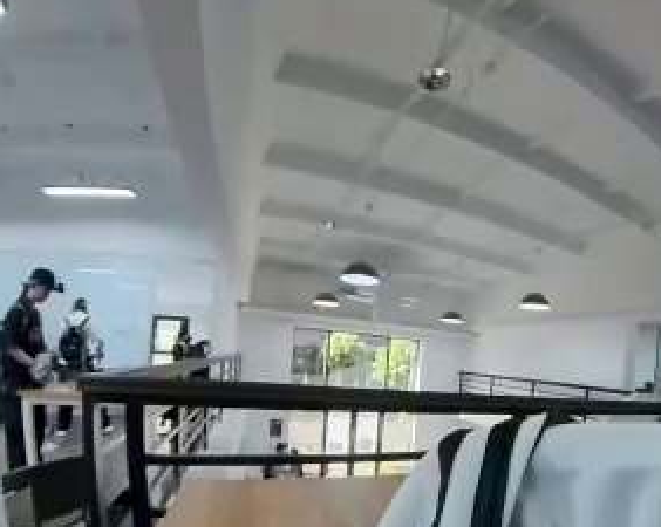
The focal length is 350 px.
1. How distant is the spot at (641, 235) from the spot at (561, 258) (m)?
1.55 metres
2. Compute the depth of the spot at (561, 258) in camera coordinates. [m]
5.89 metres
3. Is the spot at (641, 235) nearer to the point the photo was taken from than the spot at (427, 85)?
no
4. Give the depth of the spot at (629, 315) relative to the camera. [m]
4.47 metres
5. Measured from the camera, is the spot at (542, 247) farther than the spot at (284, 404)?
yes
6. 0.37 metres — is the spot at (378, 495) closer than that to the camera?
no
